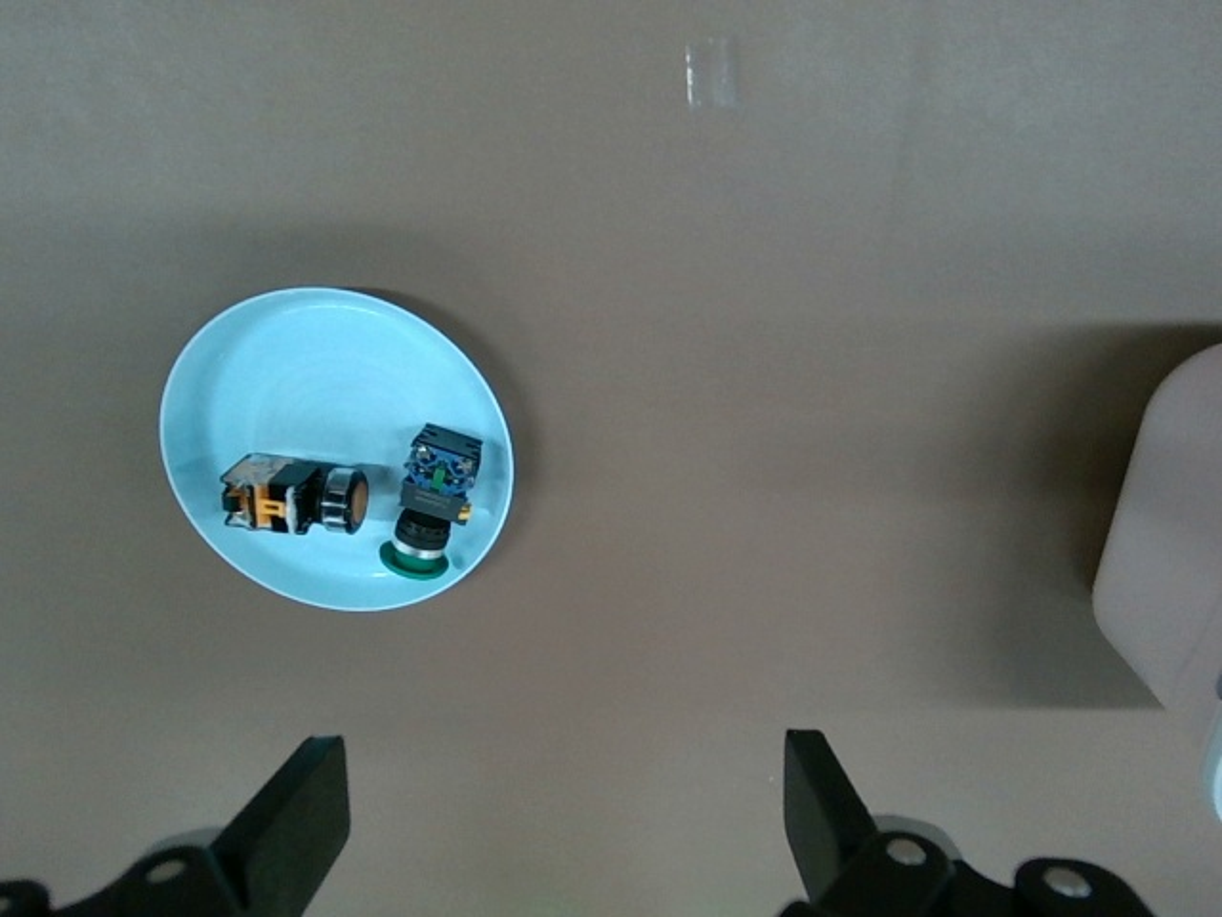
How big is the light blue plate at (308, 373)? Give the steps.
Physical size ≈ 18.4 cm
Edge pixels: (163, 449), (510, 449)
Size in pixels = 510 − 163 = 347 px
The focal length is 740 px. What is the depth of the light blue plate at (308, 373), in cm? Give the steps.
Depth = focal length × physical size / size in pixels = 740 × 18.4 / 347 = 39.2 cm
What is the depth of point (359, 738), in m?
0.488
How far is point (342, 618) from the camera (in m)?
0.452
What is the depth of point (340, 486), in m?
0.386
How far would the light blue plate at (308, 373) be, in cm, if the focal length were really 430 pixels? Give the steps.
Depth = focal length × physical size / size in pixels = 430 × 18.4 / 347 = 22.8 cm
